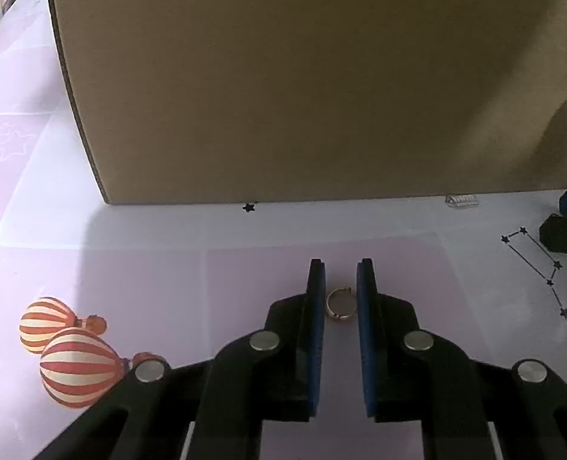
Query: how far is the point at (479, 342) from the point at (275, 277) in real life
A: 3.2 inches
B: 5.8 inches
Result: A: 3.2 inches
Query: Which is closer to where the photo was taken from, the point at (408, 329) or the point at (479, 342)?
A: the point at (479, 342)
B: the point at (408, 329)
Result: B: the point at (408, 329)
Query: Give me the depth of the point at (559, 61).
A: 8.8 inches
B: 5.8 inches
C: 3.9 inches
Result: C: 3.9 inches
Query: Between the point at (280, 457) and the point at (275, 277), which is further from where the shot was taken?
A: the point at (280, 457)
B: the point at (275, 277)
Result: B: the point at (275, 277)
Query: What's the z-distance of the point at (318, 185) from the camera?
A: 5.9 inches
B: 3.3 inches
C: 10.5 inches
Result: A: 5.9 inches
